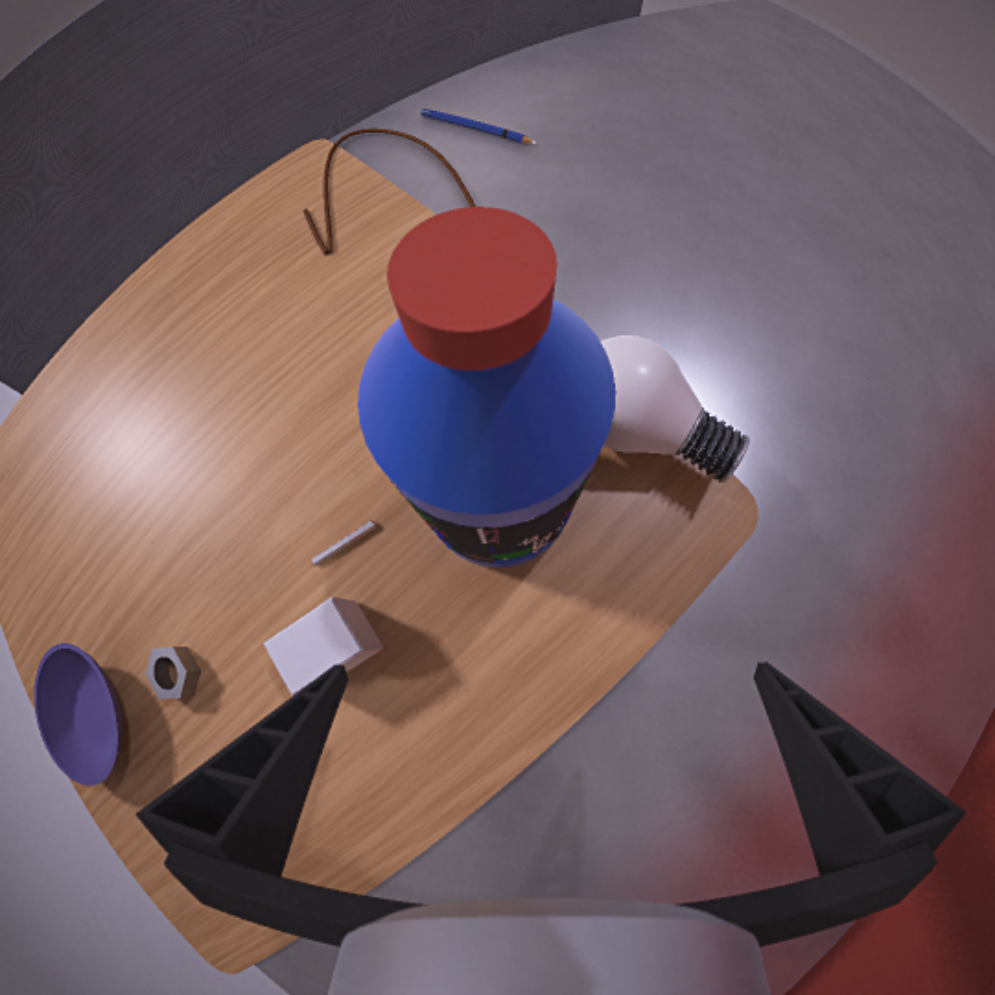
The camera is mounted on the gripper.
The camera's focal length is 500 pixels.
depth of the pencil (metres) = 0.301
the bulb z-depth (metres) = 0.198
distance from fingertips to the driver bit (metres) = 0.140
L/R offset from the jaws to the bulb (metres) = right 0.047
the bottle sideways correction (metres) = left 0.013
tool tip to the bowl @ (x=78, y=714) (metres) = 0.291
